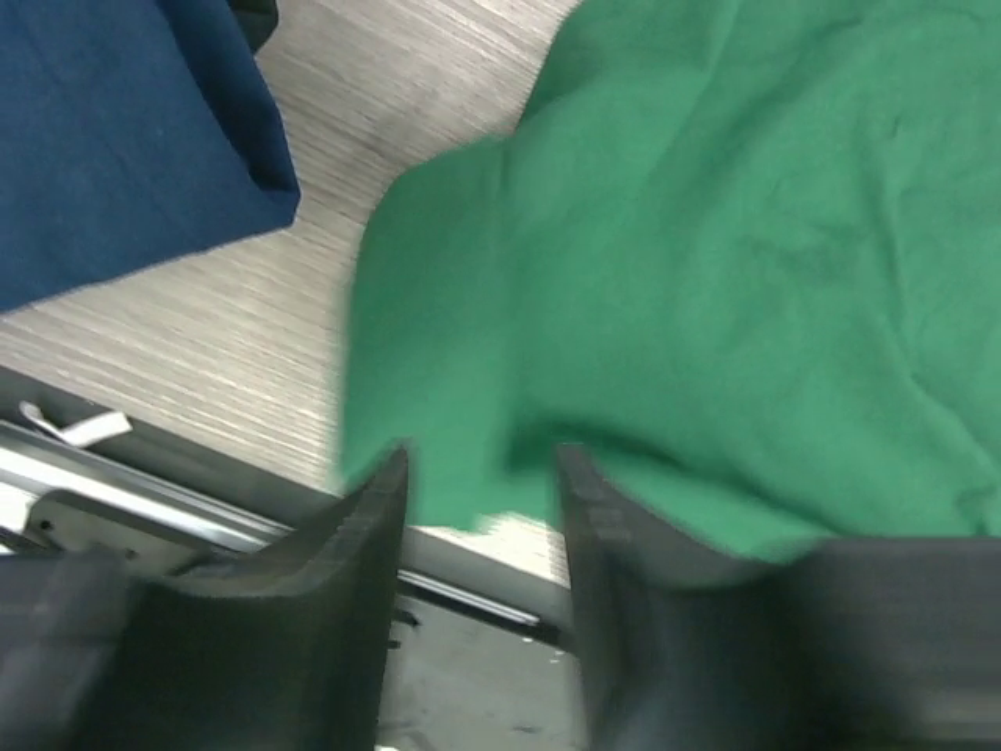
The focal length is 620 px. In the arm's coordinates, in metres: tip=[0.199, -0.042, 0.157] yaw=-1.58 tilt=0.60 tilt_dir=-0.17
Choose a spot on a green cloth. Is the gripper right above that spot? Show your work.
Green cloth: at (717, 273)
Where the gripper would land: (458, 335)
Offset right in the picture ≈ 0.122 m
Offset up in the picture ≈ 0.025 m
Picture right, in the arm's axes = (cos(yaw), sin(yaw)) = (cos(-1.58), sin(-1.58)) = (-0.009, -1.000)
Picture up, in the arm's axes = (-sin(yaw), cos(yaw)) = (1.000, -0.009)
Move = offset right × picture right + offset up × picture up = 0.122 × (-0.009, -1.000) + 0.025 × (1.000, -0.009) = (0.024, -0.122) m
Target = tip + move = (0.199, -0.042) + (0.024, -0.122) = (0.223, -0.164) m
Length of the move = √(0.024² + (-0.122)²) = 0.124 m
Lined up (within 0.02 m)? 0.124 ≥ 0.02, so no
